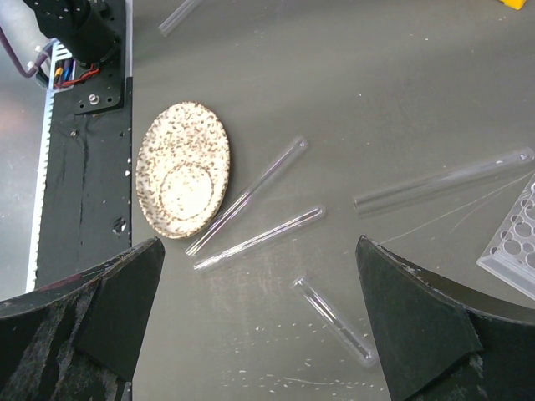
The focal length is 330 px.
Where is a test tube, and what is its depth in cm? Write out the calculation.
Pixel: (354, 342)
Opposite edges: (295, 280), (374, 363)
Size in the image = √((374 − 295)² + (363 − 280)²) = 115 px
True size ≈ 10.3 cm
Depth = focal length × true size ÷ size in the image = 330 × 10.3 ÷ 115 = 29.6 cm
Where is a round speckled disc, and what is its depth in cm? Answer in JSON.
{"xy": [182, 170], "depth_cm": 38.1}
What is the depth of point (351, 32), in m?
0.405
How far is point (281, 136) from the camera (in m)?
0.378
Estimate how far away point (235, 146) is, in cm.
38.4
